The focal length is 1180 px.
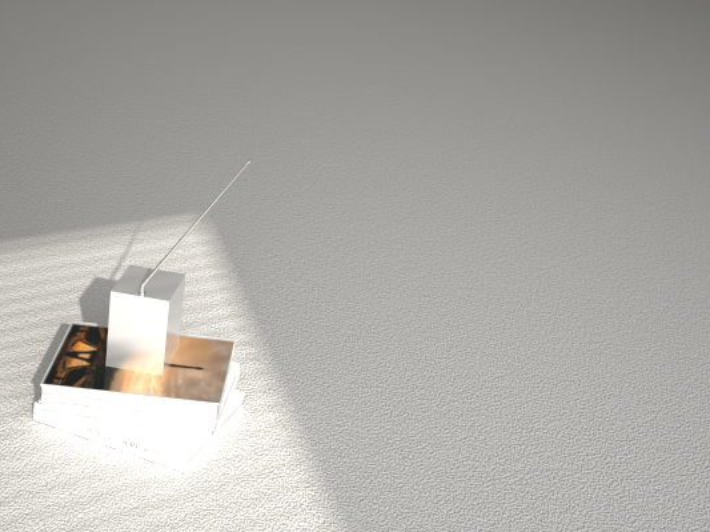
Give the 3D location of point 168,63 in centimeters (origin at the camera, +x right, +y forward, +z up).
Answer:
(-56, 349, 60)

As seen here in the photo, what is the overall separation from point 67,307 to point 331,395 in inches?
20.6

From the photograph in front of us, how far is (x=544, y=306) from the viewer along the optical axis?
95.2 inches

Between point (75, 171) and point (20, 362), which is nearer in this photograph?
point (20, 362)

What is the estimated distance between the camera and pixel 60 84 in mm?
3215

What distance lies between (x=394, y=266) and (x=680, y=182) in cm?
104

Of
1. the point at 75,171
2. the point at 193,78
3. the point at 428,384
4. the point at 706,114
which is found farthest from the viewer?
the point at 706,114

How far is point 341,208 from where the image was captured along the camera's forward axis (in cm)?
272

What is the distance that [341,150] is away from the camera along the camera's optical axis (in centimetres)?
304

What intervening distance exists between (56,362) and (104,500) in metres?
0.24

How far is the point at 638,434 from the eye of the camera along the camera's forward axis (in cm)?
205

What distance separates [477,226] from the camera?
8.94 ft

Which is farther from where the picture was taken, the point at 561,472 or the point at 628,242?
the point at 628,242

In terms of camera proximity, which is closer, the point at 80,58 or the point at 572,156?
the point at 572,156

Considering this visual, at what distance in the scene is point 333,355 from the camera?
2.16 m

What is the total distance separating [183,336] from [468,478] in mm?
510

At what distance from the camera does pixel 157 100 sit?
320cm

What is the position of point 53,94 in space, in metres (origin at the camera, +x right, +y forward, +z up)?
(-0.80, 3.14, 0.46)

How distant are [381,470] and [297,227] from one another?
843 millimetres

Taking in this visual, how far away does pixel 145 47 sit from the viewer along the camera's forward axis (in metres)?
3.60

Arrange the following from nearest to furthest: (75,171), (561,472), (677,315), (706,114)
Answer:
(561,472)
(677,315)
(75,171)
(706,114)

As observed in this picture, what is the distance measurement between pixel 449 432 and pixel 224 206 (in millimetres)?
901

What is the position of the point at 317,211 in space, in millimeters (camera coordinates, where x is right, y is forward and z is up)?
(-84, 2691, 125)
